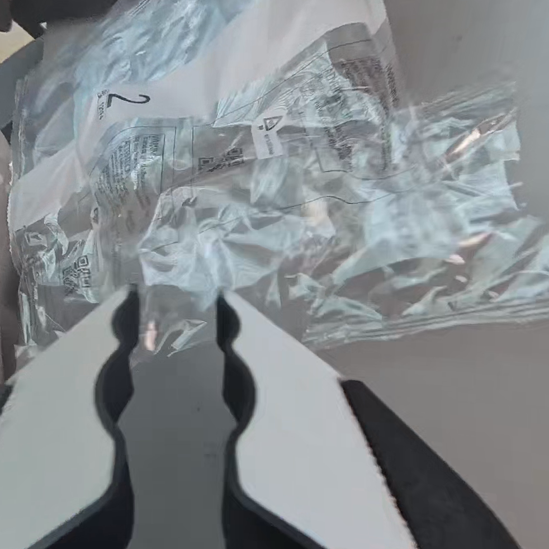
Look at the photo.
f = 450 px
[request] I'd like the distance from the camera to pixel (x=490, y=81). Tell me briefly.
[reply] Around 18.9cm.
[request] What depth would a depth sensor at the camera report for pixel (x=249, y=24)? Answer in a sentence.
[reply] It's about 22.4cm away.
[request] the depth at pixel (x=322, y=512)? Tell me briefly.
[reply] Around 6.7cm.
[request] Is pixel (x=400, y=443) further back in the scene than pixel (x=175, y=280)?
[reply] no
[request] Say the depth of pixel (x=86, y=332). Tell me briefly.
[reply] Roughly 10.1cm from the viewpoint.
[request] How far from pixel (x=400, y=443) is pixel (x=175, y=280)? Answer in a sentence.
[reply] That's roughly 13.6cm.
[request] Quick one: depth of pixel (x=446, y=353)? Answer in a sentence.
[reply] That's 15.9cm.
